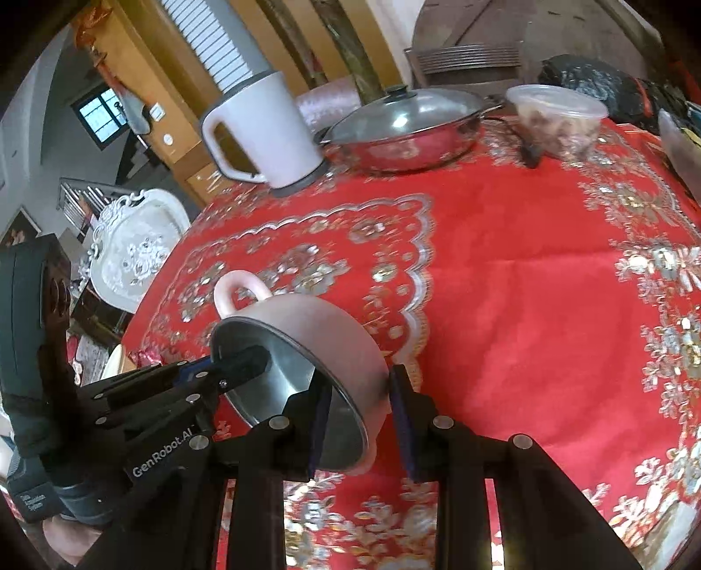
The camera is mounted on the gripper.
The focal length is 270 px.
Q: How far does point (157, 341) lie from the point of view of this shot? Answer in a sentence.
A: The distance from the camera to point (157, 341) is 402 mm.
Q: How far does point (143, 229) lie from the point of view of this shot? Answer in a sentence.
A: The distance from the camera to point (143, 229) is 751 mm.
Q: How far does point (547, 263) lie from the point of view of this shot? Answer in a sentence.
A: The distance from the camera to point (547, 263) is 208 mm.
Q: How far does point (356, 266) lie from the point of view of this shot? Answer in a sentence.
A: The distance from the camera to point (356, 266) is 301 mm.
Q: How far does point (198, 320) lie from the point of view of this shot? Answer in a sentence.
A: The distance from the camera to point (198, 320) is 373 mm.
